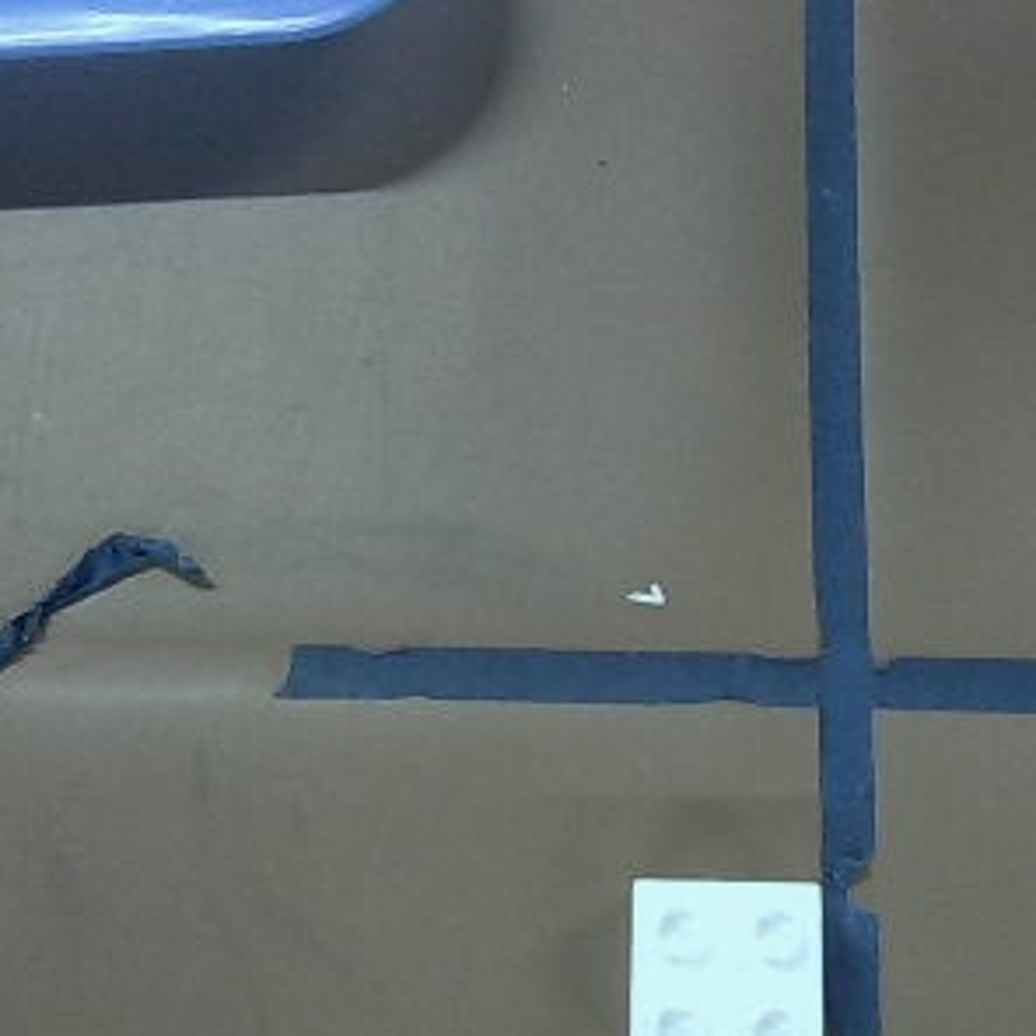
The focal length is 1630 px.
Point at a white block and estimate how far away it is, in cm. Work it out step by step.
Pixel: (722, 992)
Edge pixels: (631, 980), (820, 980)
Size in pixels = 820 - 631 = 189 px
True size: about 3.1 cm
Depth = focal length * true size / size in pixels = 1630 * 3.1 / 189 = 26.7 cm
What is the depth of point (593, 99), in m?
0.332
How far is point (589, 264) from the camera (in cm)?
32.3
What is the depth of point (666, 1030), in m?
0.267
